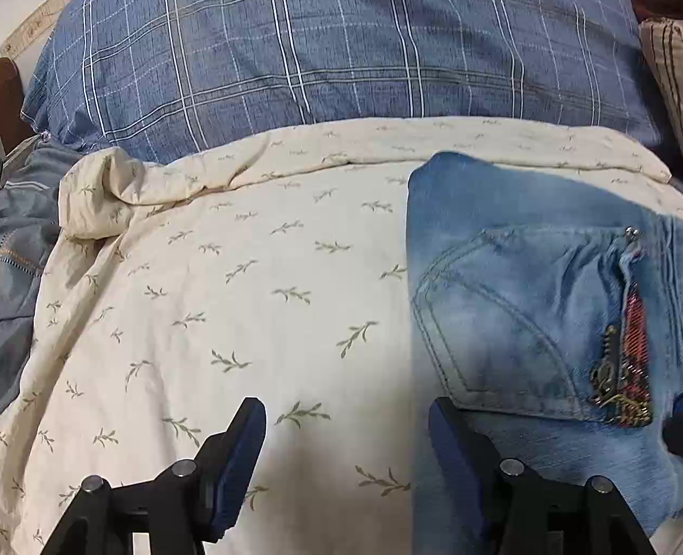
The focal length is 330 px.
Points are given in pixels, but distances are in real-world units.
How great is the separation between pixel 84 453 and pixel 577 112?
0.716m

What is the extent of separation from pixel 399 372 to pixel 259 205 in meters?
0.217

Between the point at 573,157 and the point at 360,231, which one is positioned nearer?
the point at 360,231

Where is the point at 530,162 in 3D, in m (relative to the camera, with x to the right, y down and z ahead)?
(0.204, -0.132, 0.303)

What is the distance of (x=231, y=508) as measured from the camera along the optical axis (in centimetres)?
6.8

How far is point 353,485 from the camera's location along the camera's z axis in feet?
0.407

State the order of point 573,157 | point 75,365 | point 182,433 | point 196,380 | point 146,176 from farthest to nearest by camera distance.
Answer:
point 146,176
point 573,157
point 75,365
point 196,380
point 182,433

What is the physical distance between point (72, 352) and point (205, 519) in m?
0.250

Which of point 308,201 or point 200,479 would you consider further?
point 308,201

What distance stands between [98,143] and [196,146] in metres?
0.164

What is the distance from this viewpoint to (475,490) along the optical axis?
0.209 feet

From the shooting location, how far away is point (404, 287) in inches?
7.62

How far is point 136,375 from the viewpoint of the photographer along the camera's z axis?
0.605 ft

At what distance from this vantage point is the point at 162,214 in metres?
0.327

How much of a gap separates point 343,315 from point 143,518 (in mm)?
147

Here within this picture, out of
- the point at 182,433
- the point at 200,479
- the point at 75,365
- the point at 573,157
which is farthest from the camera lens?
the point at 573,157

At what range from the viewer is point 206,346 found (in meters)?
0.189

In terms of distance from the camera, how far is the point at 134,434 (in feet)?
0.503

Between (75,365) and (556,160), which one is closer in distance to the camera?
(75,365)

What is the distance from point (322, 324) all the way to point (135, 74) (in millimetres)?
463

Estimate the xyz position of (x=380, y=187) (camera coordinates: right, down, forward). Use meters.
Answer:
(0.034, -0.080, 0.282)

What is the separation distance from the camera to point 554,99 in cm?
37.6

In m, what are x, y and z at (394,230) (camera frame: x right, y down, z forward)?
(0.038, -0.034, 0.233)
